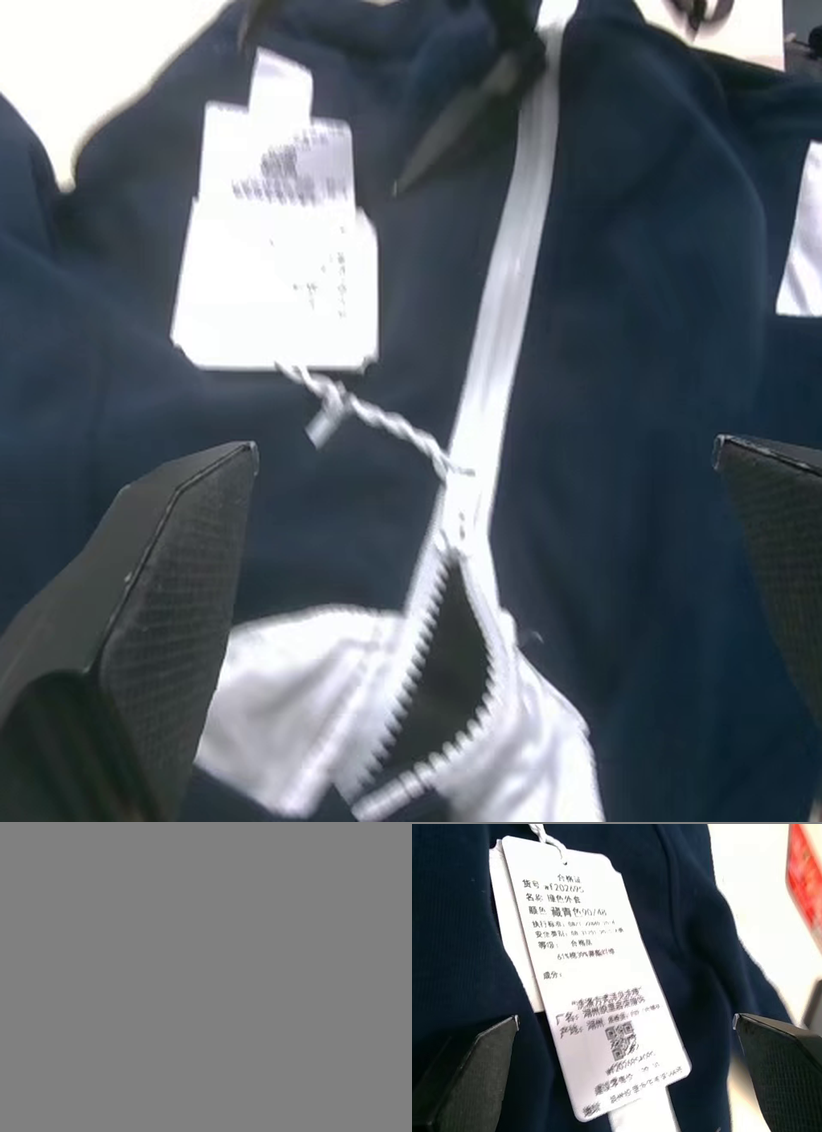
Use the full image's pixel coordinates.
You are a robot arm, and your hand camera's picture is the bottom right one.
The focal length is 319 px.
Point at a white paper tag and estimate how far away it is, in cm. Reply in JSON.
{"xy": [588, 990], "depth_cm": 12.6}
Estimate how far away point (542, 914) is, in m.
0.121
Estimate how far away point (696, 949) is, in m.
0.165
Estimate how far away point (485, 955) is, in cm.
9.5
